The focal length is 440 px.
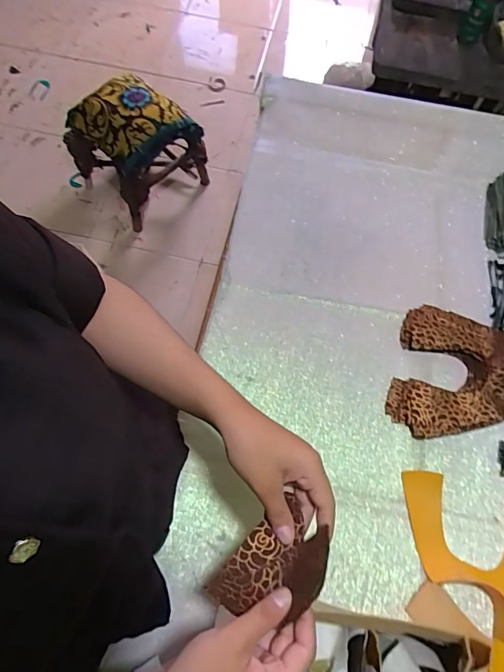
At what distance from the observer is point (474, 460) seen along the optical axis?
1.857 ft

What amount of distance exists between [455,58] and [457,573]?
93.9 centimetres

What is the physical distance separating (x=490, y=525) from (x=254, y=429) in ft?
1.239

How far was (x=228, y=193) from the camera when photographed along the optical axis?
1.687 metres

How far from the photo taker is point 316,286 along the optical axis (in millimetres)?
657

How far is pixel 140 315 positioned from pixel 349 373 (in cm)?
31.6

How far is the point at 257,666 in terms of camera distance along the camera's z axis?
12.34 inches

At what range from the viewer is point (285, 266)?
66.8cm

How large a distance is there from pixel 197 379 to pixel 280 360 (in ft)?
0.792

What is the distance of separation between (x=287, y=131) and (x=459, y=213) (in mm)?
322

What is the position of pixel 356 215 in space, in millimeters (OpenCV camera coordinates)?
(171, -198, 713)

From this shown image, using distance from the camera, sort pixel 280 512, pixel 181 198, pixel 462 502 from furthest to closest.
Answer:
pixel 181 198, pixel 462 502, pixel 280 512

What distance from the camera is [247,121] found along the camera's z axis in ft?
5.961

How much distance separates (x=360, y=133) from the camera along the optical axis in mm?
756

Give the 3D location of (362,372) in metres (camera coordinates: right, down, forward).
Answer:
(0.153, 0.051, 0.606)

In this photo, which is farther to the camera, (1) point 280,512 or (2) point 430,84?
(2) point 430,84

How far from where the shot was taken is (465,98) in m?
0.878

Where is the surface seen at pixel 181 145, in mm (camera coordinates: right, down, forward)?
(-232, -631, 1436)

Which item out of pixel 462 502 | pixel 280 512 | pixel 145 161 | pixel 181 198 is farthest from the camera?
pixel 181 198

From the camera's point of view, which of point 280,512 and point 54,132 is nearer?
point 280,512

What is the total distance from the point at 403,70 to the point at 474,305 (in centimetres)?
53.2

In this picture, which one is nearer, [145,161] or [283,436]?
[283,436]

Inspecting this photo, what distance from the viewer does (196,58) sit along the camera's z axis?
2014 millimetres
